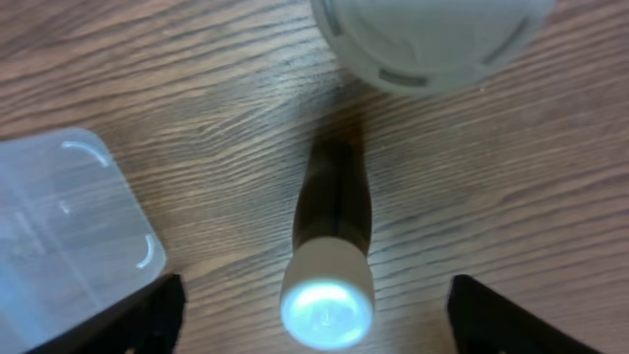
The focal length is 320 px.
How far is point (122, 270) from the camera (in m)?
0.243
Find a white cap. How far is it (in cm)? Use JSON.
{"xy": [326, 301], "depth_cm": 9.3}
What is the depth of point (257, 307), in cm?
24.4
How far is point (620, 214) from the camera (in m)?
0.192
